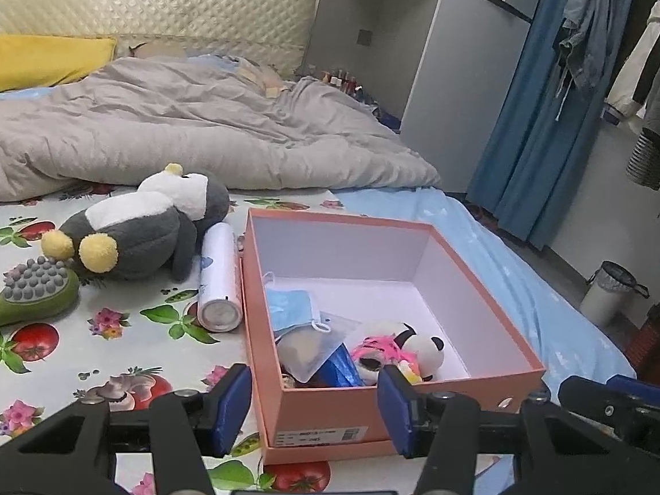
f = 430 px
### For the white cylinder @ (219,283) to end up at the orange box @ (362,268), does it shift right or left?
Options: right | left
right

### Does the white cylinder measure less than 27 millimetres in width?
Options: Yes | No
No

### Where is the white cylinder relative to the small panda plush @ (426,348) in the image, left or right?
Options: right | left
left

